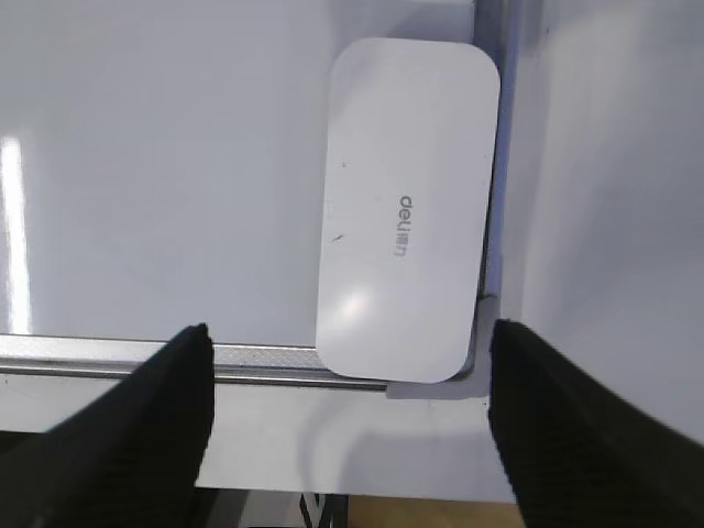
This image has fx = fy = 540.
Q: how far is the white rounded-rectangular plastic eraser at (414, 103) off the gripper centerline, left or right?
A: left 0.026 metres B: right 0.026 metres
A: B
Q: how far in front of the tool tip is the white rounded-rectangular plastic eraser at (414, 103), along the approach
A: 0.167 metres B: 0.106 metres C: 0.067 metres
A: B
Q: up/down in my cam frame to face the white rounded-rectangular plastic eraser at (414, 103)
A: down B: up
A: B
